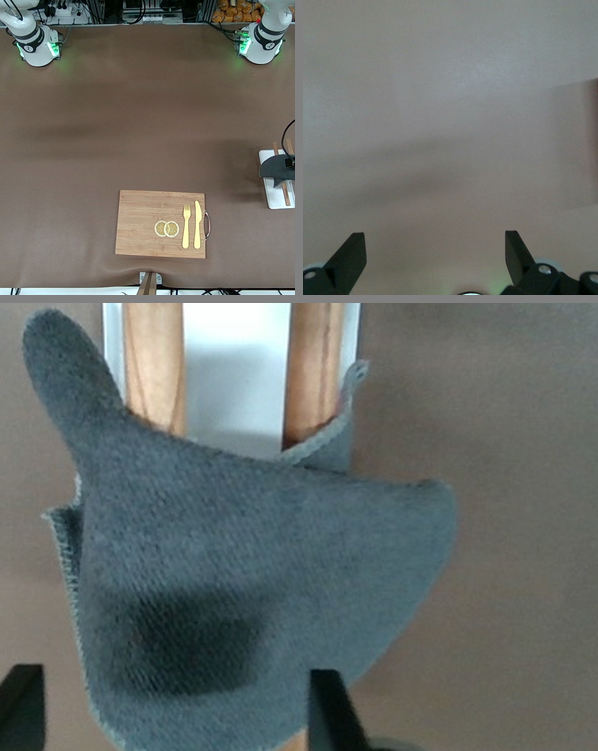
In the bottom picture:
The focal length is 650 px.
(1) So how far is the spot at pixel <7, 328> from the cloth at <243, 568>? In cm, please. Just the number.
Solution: 17.4
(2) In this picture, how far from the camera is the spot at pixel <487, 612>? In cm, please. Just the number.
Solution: 33.6
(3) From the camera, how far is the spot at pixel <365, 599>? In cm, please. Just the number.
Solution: 20.2
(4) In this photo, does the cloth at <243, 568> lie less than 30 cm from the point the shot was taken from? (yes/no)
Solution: yes
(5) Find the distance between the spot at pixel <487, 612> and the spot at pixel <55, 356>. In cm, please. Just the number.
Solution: 24.9
